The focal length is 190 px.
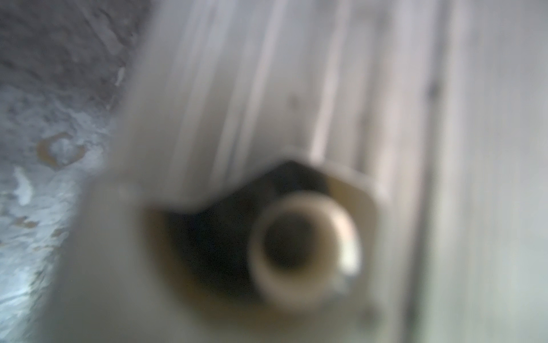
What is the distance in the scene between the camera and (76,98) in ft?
0.202

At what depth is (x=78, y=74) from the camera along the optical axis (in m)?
0.059

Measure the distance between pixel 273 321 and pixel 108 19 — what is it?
0.300 ft

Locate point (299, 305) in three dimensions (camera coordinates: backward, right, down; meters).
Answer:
(-0.041, 0.006, 0.026)

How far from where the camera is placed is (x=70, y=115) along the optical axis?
2.47 inches

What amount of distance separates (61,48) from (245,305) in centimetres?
7.9

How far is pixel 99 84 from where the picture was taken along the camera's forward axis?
0.215ft

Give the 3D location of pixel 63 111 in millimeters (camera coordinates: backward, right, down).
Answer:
(-60, -65, -19)

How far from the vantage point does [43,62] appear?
0.165 ft

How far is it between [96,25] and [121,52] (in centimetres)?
1.0

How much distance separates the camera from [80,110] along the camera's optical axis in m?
0.065

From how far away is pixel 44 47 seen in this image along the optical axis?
0.161ft

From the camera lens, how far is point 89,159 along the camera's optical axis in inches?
3.03

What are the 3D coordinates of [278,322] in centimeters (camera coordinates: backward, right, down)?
(-4.8, 0.2, 3.4)

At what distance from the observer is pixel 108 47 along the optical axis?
0.062 m
